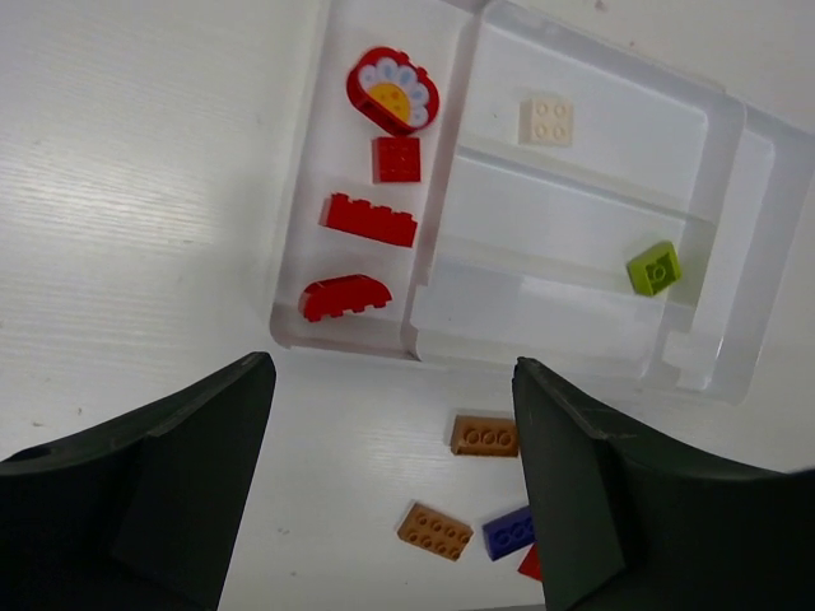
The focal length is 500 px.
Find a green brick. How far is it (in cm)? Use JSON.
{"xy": [655, 270], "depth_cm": 44.3}
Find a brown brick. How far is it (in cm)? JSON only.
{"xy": [476, 435], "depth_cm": 43.0}
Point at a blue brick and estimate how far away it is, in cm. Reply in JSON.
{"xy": [507, 533], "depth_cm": 45.5}
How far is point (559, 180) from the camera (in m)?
0.418
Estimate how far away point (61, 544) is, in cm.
6.3
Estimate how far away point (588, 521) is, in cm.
8.4
